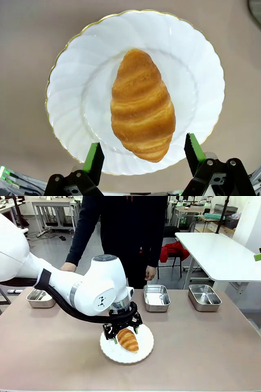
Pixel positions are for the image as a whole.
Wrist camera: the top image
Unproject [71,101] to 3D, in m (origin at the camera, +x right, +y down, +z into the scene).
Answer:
(-0.065, 0.001, 0.154)

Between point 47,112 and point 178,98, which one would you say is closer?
point 47,112

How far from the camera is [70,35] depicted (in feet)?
0.435

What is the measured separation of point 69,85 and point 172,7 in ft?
0.448

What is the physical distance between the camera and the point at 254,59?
17.2 centimetres

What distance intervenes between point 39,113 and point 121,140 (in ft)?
0.371

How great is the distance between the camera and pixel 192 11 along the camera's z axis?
13.5 cm

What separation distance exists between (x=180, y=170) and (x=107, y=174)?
0.484 feet

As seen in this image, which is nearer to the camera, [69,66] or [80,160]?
[69,66]

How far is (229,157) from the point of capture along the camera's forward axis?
0.931 ft

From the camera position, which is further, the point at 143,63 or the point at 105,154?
the point at 105,154

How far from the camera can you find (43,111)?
0.547 ft

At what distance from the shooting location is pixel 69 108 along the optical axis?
15.8cm

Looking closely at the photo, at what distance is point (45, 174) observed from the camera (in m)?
0.229

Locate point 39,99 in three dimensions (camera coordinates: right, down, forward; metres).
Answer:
(-0.112, -0.001, 0.159)

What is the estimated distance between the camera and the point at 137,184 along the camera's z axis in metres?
0.269

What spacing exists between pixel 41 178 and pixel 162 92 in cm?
29.0
